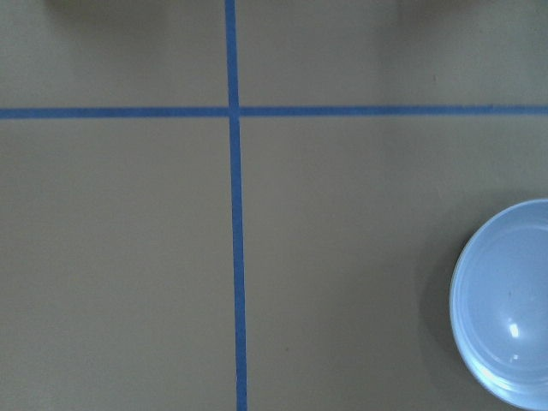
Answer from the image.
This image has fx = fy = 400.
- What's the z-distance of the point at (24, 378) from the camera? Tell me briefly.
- 38 cm.
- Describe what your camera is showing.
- A plain brownish-grey surface is crossed by two blue lines, with a pale blue round dish partly in view at the right edge.
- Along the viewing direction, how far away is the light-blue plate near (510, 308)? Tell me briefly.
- Maybe 40 cm.
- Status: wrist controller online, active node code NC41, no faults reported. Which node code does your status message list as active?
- NC41
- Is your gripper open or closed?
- I can't tell, because the fingers aren't clearly visible in this view.
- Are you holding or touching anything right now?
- I can't see anything being held or touched in this view.
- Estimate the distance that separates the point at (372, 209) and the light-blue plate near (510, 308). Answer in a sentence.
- I'd say 17 cm.
